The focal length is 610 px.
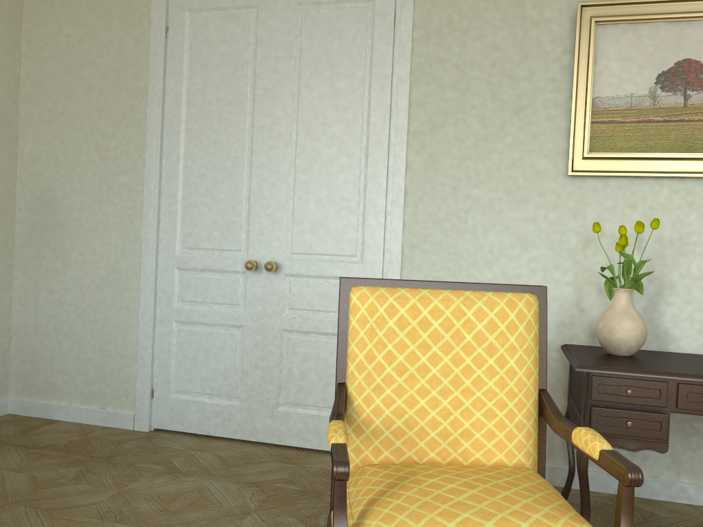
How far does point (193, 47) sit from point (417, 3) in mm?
1376

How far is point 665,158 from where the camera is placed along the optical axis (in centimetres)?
302

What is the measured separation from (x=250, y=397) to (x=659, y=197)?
2.48m

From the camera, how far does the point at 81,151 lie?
153 inches

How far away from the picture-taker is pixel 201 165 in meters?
3.69

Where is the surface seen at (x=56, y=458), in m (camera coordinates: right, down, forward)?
(-1.56, 1.04, 3.23)

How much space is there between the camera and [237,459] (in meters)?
3.35

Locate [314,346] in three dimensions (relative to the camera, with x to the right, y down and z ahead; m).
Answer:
(-0.21, 0.48, 3.52)

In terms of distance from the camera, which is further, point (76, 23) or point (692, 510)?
point (76, 23)

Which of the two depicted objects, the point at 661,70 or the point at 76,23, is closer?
the point at 661,70

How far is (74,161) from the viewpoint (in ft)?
12.8

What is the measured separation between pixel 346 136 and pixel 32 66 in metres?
2.18

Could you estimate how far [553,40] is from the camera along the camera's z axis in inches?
125

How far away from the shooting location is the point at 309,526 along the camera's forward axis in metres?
2.57

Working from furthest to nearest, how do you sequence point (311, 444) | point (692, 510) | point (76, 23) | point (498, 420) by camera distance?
1. point (76, 23)
2. point (311, 444)
3. point (692, 510)
4. point (498, 420)

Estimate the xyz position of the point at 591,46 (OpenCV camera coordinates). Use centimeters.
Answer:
(121, -110, 307)

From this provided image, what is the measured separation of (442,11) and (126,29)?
1.96 m

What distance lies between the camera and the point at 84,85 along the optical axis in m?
3.87

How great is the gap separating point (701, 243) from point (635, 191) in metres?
0.40

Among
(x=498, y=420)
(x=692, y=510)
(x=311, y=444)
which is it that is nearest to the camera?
(x=498, y=420)

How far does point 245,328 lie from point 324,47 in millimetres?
1702

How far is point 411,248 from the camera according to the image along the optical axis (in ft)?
11.0

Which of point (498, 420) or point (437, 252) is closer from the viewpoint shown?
point (498, 420)
